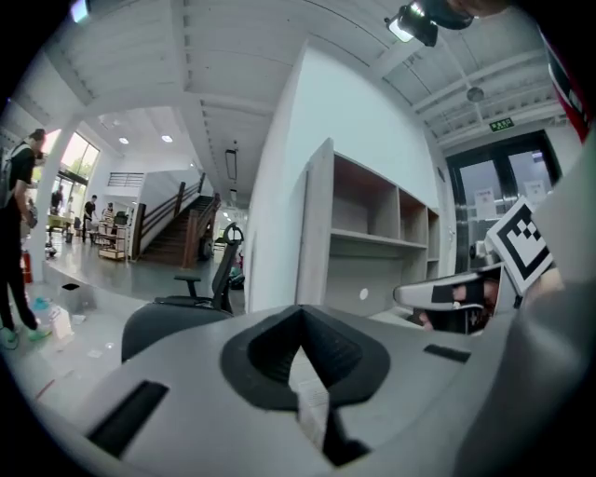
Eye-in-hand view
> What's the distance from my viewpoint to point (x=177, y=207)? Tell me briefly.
Approximately 3.60 m.
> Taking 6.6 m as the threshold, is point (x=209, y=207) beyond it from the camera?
no
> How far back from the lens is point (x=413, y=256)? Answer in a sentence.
That's 0.60 m.
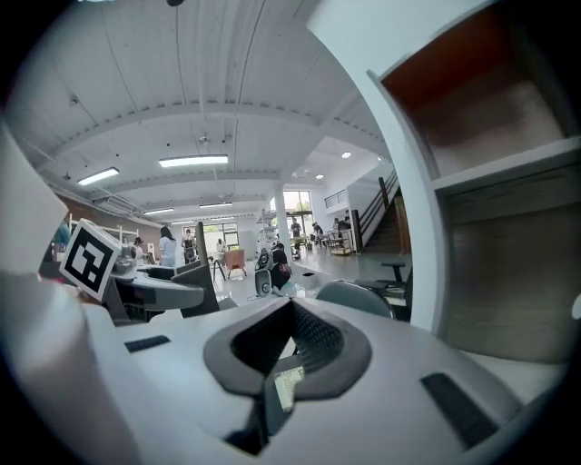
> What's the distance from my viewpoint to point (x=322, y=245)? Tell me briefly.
Approximately 5.11 m.
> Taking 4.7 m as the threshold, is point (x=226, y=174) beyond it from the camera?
no
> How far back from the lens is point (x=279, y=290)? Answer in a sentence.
That's 2.31 m.
